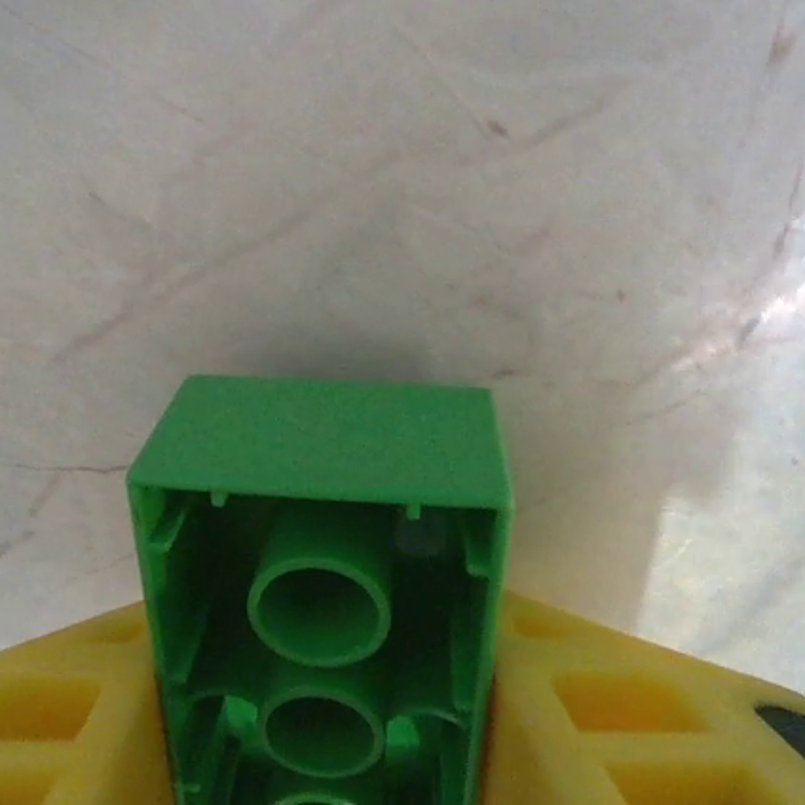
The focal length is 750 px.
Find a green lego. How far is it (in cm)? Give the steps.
Location: (321, 521)
Endpoints: (145, 590), (500, 590)
Size in pixels = 500 - 145 = 355 px
Real size ≈ 3.2 cm
Depth = focal length × real size / size in pixels = 750 × 3.2 / 355 = 6.8 cm
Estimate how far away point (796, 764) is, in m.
0.055
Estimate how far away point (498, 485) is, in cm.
6.2
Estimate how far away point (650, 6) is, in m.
0.066
